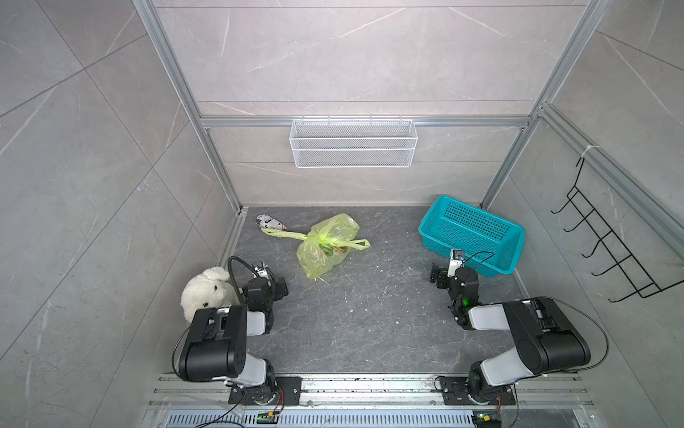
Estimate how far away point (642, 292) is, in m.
0.598
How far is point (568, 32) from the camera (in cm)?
74.8
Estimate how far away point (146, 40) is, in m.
0.721
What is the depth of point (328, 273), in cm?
100.0
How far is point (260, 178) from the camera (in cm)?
115.1
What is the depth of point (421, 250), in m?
1.076
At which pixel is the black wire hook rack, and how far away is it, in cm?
(644, 286), 58.6 cm
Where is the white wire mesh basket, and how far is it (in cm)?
(385, 146), 90.0 cm
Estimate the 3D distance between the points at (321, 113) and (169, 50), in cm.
47.3
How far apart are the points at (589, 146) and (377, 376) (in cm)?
88.2
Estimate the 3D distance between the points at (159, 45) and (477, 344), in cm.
132.1
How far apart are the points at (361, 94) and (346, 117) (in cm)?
8.9
